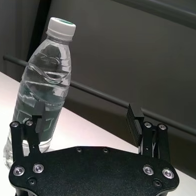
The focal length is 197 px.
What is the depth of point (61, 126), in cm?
41.9
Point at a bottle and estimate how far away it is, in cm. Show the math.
Pixel: (44, 97)
Edges: (22, 75), (67, 91)
Size in the image = √((67 − 22)² + (91 − 75)²) = 48 px
Physical size ≈ 5.6 cm
Depth = focal length × physical size / size in the image = 197 × 5.6 / 48 = 23.0 cm
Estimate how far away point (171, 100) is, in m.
0.822
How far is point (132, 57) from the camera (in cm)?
81.6
